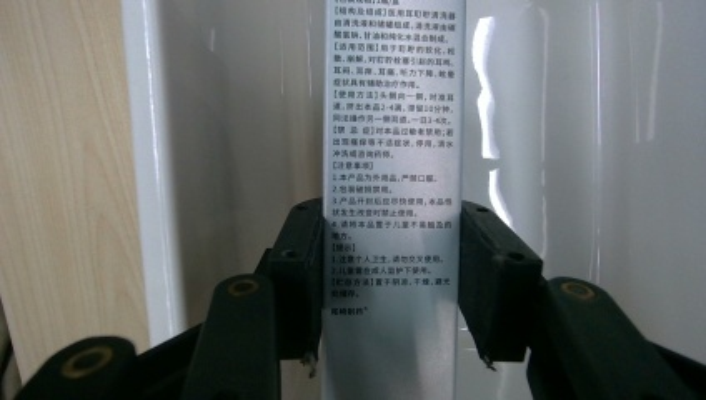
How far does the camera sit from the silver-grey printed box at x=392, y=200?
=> About 9.0 cm.
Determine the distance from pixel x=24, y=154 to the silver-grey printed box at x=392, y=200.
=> About 22.4 cm.
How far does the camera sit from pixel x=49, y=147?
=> About 20.0 cm.
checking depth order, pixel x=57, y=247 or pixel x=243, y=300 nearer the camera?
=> Pixel x=243, y=300.
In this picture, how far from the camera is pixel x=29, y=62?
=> About 19.7 cm.
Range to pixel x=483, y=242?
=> About 7.9 cm.
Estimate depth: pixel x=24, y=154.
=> About 20.1 cm.
